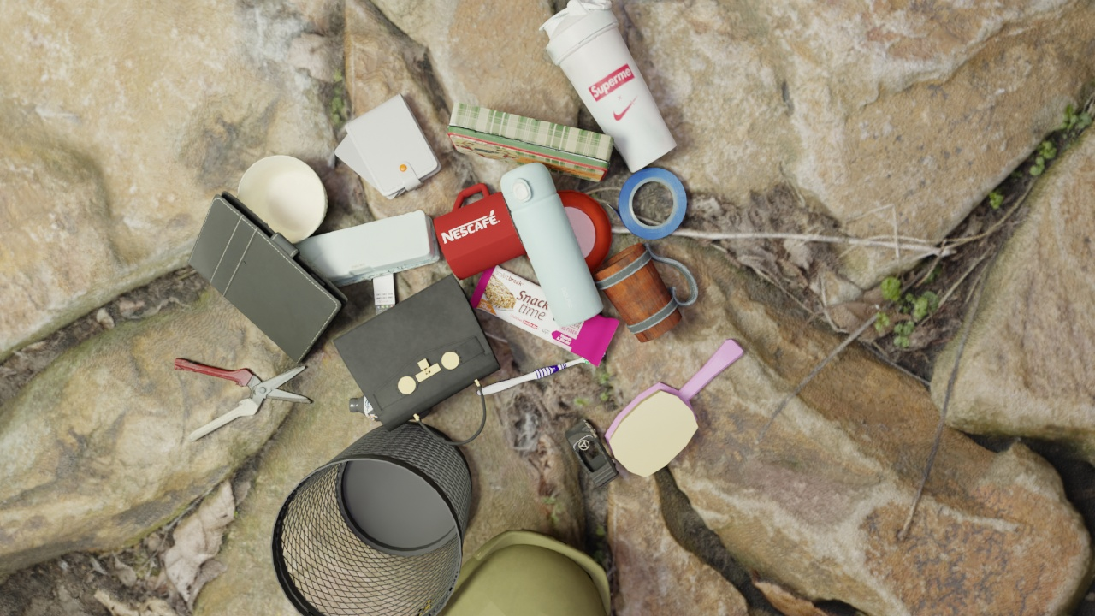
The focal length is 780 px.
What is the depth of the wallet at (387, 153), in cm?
104.4
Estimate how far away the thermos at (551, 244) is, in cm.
99.4
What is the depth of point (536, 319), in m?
1.055
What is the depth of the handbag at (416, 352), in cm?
101.5
